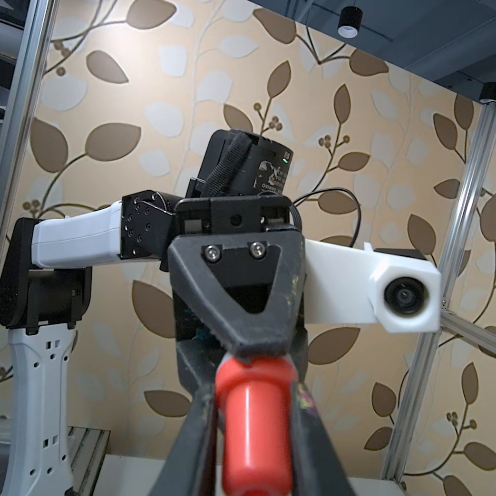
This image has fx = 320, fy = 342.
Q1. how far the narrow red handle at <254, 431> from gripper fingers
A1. 13 millimeters

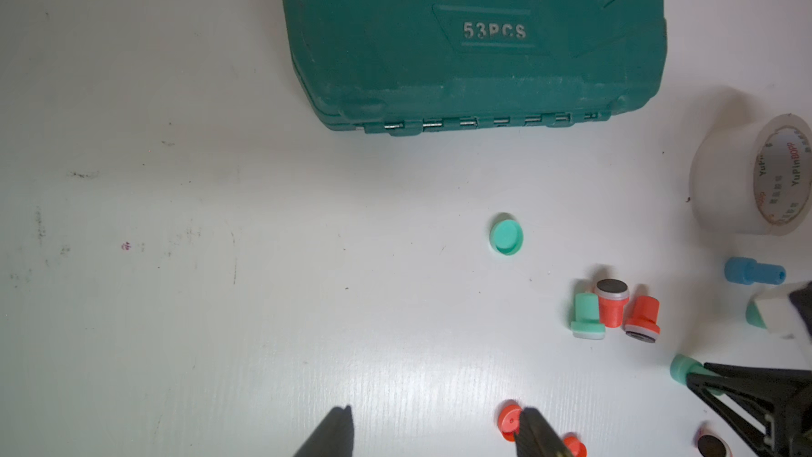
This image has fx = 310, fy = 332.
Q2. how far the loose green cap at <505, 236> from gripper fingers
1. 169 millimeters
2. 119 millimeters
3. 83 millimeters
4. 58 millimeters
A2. 1

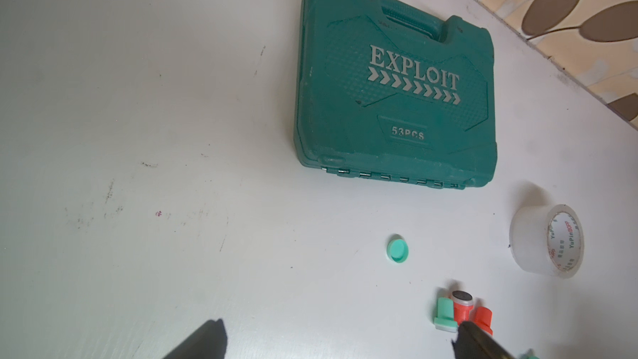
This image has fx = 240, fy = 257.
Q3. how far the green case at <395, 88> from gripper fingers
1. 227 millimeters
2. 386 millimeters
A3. 1

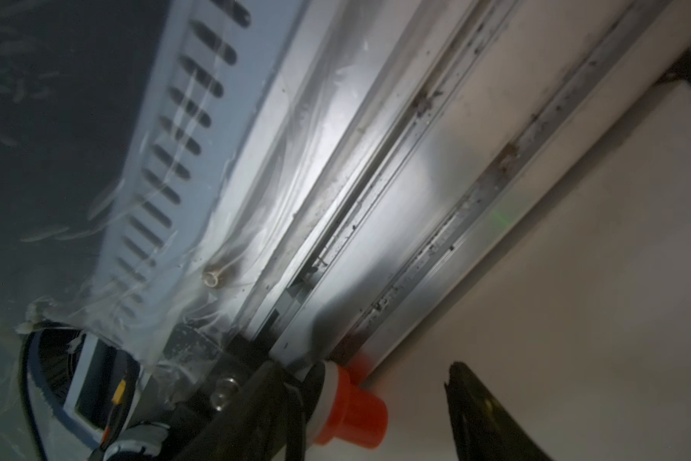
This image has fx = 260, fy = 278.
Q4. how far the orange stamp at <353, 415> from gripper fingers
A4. 16 millimeters

